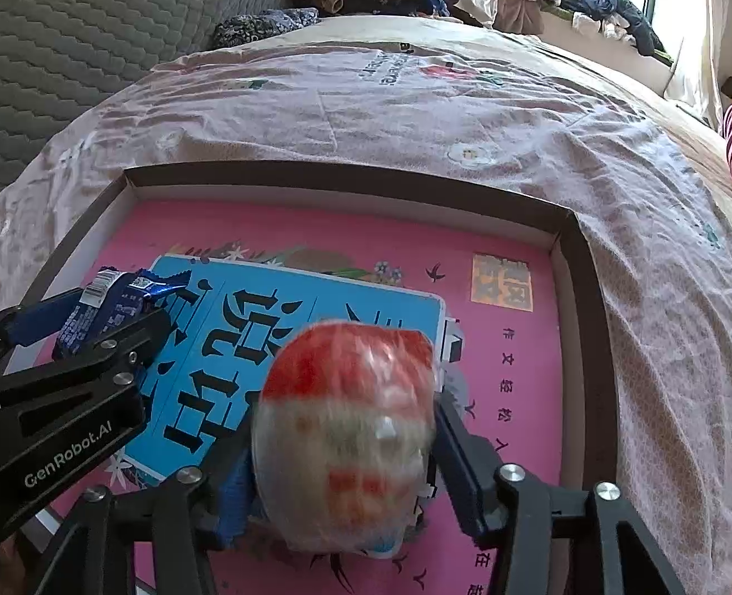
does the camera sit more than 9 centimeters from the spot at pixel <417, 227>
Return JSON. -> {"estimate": true}
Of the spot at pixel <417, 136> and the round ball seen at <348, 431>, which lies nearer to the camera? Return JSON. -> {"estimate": "round ball seen at <348, 431>"}
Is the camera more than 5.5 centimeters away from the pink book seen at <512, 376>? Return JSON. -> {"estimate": true}
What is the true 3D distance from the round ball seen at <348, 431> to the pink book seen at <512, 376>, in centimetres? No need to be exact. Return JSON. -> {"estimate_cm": 9}
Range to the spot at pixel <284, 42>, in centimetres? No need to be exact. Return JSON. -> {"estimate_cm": 63}
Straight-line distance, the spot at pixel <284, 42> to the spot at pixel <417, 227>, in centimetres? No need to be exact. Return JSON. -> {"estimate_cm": 76}
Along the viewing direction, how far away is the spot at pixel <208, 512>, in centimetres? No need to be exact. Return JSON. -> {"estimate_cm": 6}
